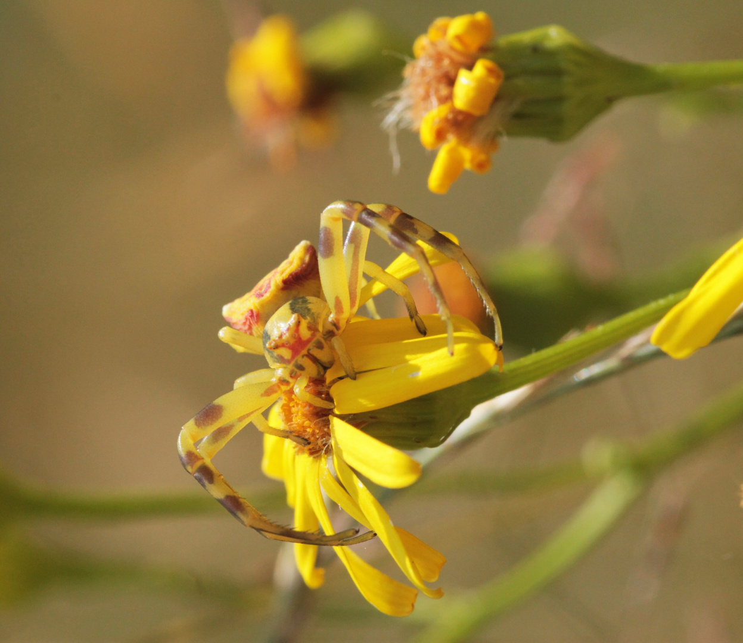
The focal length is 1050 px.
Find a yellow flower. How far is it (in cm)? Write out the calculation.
Location: (354, 449)
Endpoints: (363, 595), (392, 262)
Size in pixels = √((392 − 363)² + (595 − 262)²) = 334 px
Physical size ≈ 1.5 cm
Depth = focal length × physical size ÷ size in pixels = 1050 × 1.5 ÷ 334 = 4.7 cm
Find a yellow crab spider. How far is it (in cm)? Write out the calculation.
Location: (309, 341)
Endpoints: (211, 492), (398, 210)
Size in pixels = √((398 − 211)² + (492 − 210)²) = 338 px
Physical size ≈ 1.6 cm
Depth = focal length × physical size ÷ size in pixels = 1050 × 1.6 ÷ 338 = 5.0 cm
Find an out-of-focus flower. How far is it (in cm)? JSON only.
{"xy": [451, 97], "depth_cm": 5.5}
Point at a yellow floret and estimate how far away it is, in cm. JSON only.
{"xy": [477, 87], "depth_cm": 5.3}
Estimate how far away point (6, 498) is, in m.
0.069
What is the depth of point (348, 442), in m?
0.045
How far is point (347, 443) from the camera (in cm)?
4.5
